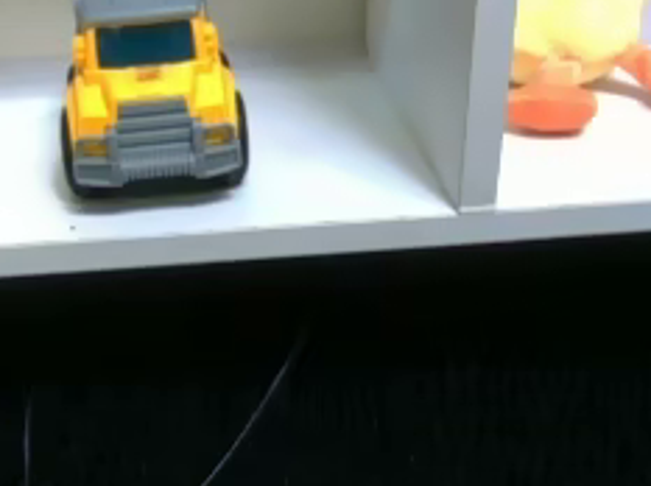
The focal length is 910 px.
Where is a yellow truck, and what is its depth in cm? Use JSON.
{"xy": [157, 110], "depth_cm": 29.9}
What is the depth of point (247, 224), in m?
0.301
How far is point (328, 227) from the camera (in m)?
0.301
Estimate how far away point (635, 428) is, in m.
0.345
